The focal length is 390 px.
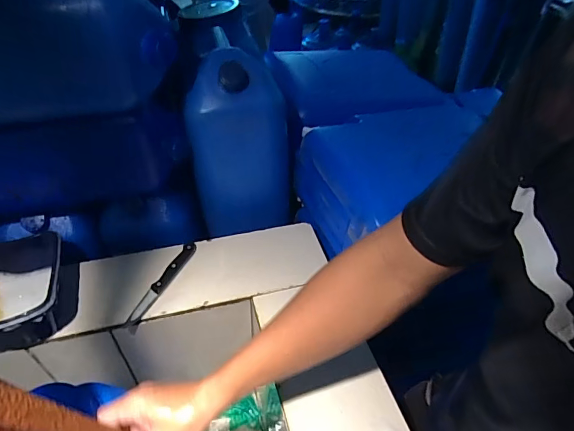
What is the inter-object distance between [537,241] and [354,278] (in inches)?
6.86

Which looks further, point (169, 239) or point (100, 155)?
point (169, 239)

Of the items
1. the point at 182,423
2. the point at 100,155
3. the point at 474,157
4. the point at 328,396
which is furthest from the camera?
the point at 100,155

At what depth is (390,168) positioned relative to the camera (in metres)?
0.66

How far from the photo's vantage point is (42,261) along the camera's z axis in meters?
0.60

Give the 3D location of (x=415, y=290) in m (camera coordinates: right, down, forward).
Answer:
(0.121, 0.071, 0.382)

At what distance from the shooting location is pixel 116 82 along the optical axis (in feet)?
1.67

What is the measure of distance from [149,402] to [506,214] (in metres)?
0.37

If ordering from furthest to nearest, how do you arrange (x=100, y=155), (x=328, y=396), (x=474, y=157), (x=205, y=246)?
1. (x=205, y=246)
2. (x=100, y=155)
3. (x=328, y=396)
4. (x=474, y=157)

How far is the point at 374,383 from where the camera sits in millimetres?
525

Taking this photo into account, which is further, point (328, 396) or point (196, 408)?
point (328, 396)

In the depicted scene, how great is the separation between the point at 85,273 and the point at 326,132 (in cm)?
48.2

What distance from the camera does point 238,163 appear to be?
737 mm

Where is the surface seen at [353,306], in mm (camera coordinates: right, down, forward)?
(66, 90, 396)

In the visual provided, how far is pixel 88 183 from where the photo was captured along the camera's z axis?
61.1 centimetres

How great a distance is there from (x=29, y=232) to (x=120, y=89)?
309mm

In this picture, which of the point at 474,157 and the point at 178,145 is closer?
the point at 474,157

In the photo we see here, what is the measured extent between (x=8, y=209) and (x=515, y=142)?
68.3 cm

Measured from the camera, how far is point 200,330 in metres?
0.70

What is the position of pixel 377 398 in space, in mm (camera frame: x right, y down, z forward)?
(114, 233, 511)

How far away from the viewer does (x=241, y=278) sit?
0.63 m

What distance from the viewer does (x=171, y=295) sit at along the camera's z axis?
0.60 metres

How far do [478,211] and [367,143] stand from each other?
1.362 feet
